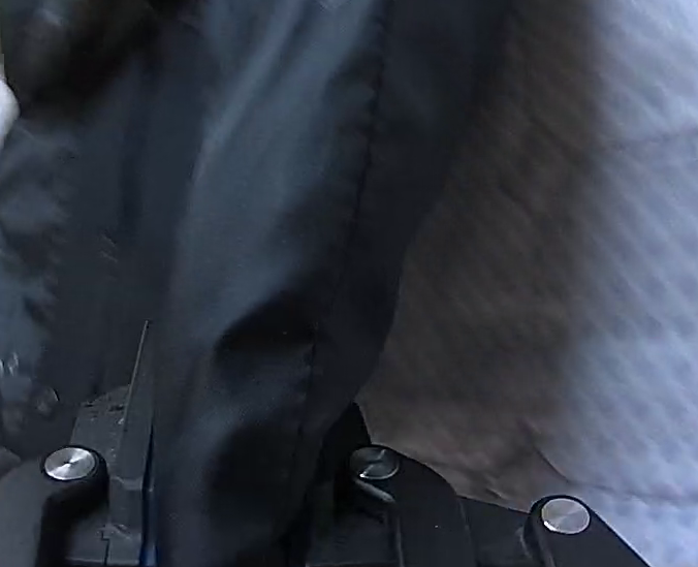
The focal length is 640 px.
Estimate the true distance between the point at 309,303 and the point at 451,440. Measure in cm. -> 7.6 centimeters
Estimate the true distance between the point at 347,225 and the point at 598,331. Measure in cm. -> 6.2 centimeters
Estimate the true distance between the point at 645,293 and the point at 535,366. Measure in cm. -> 2.9 centimeters
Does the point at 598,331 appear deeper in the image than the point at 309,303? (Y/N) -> Y
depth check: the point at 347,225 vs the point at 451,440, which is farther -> the point at 451,440
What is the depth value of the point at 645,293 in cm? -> 11.3 centimeters
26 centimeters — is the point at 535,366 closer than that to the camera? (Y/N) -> Y
